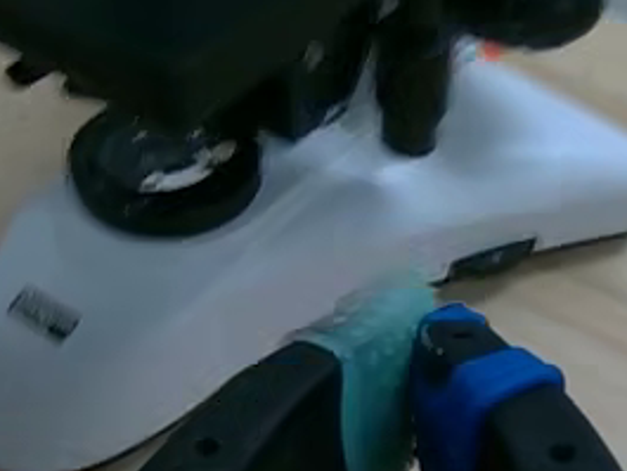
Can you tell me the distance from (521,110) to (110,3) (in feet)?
0.745

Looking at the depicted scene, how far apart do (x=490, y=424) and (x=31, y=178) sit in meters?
0.390

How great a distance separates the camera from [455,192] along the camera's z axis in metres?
0.373

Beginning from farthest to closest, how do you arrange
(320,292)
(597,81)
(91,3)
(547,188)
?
(597,81)
(547,188)
(320,292)
(91,3)

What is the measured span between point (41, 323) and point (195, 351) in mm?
49

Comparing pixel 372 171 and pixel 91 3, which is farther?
pixel 372 171

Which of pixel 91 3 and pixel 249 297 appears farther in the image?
pixel 249 297

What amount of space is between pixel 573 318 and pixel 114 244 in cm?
19.3

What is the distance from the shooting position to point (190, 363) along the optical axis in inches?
12.99

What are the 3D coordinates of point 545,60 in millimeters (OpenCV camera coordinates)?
(133, -101, 530)

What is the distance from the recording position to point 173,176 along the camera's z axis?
328 mm

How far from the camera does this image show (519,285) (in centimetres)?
40.8

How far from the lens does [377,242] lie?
0.357 metres

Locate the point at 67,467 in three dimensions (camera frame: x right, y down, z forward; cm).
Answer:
(-8.2, 7.9, 33.0)

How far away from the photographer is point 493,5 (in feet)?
1.115

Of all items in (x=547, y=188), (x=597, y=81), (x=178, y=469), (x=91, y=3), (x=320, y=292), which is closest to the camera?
(x=178, y=469)

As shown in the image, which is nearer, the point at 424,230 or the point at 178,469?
the point at 178,469

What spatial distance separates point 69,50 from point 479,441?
14.9 centimetres

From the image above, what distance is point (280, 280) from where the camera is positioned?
0.339 m

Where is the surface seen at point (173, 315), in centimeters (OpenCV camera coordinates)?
(-4.5, 2.7, 31.8)

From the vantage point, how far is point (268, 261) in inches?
13.19

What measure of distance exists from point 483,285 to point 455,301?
0.016m

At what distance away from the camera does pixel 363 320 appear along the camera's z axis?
4.68 inches
